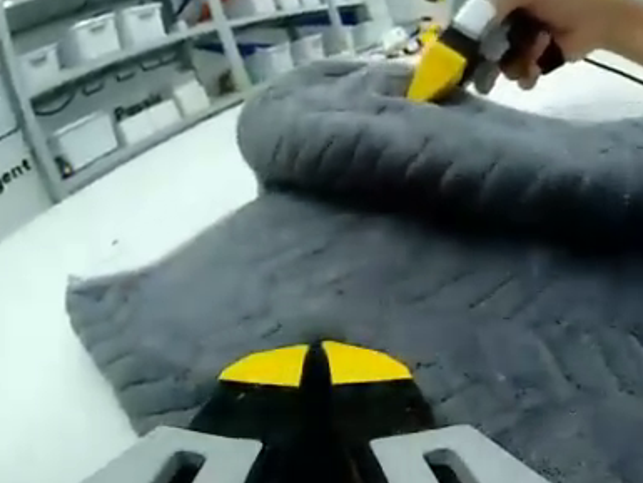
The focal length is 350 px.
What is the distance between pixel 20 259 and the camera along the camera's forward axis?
1.346 feet

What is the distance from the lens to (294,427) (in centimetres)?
7.7

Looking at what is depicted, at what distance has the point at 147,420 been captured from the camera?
0.365 ft

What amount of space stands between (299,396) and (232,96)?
2.69m

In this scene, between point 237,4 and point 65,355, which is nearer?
point 65,355

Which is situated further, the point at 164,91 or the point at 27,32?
the point at 164,91

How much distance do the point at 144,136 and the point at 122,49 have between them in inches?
24.41

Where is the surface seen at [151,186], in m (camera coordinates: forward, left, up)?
(0.504, 0.266, 0.080)

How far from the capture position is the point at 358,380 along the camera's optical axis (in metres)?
0.09

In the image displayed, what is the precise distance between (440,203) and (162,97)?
2.83 meters

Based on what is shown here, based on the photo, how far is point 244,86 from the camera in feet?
8.03

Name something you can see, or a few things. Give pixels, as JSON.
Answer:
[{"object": "towel", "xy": [486, 323]}]

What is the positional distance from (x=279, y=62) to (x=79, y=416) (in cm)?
325.2

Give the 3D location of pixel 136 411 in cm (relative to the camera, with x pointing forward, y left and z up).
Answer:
(11.4, 7.1, -7.0)

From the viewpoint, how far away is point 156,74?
2.35 m

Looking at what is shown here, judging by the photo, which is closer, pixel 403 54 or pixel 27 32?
pixel 403 54

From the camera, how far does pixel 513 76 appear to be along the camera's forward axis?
256mm

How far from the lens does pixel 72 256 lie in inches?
13.64
